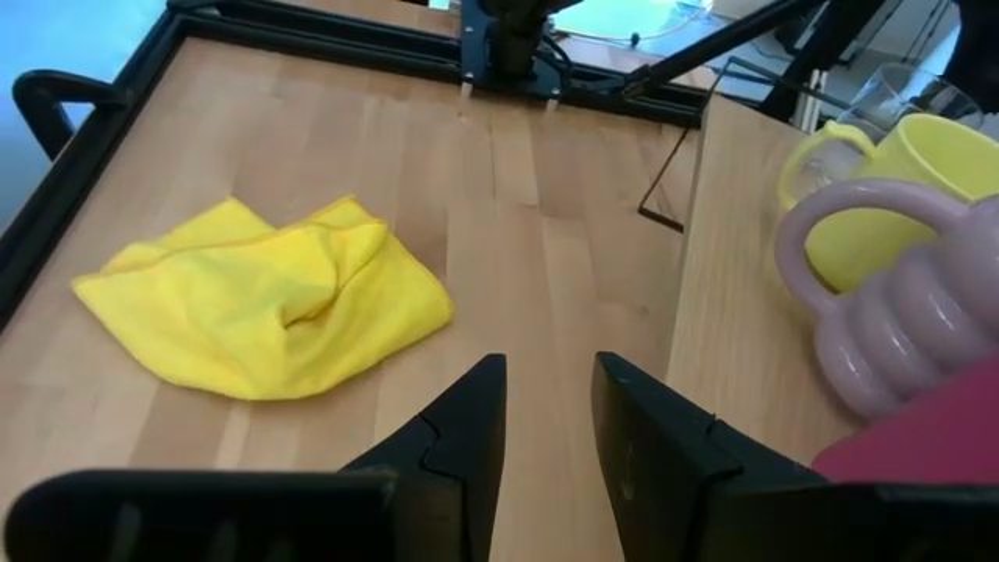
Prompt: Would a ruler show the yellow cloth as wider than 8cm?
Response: Yes

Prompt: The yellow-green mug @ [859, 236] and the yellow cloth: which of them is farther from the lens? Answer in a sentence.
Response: The more distant is the yellow cloth.

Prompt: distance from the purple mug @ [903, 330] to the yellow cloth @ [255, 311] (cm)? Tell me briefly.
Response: Estimated: 35.5cm.

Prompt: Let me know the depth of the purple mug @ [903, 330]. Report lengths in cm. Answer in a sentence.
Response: That's 22.9cm.

